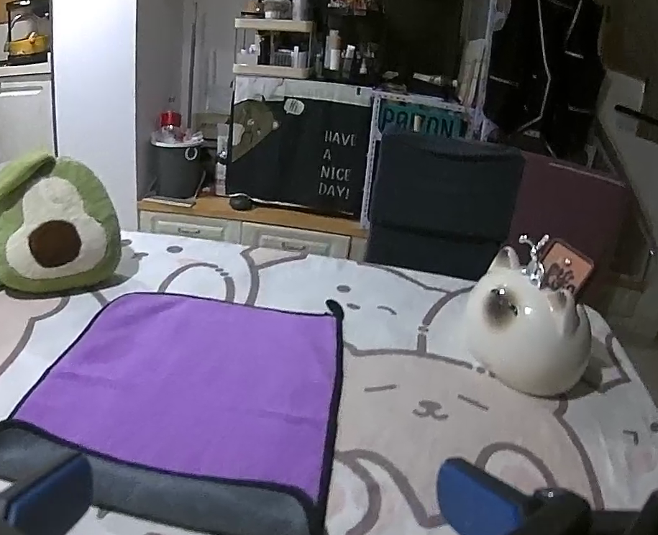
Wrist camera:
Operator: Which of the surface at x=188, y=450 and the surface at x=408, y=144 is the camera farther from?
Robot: surface at x=408, y=144
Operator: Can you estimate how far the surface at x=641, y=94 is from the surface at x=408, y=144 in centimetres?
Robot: 134
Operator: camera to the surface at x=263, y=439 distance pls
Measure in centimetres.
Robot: 45
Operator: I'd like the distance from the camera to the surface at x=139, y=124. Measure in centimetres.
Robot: 226
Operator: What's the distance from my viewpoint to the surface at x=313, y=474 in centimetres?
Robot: 42
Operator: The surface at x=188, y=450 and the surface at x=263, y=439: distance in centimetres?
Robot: 7
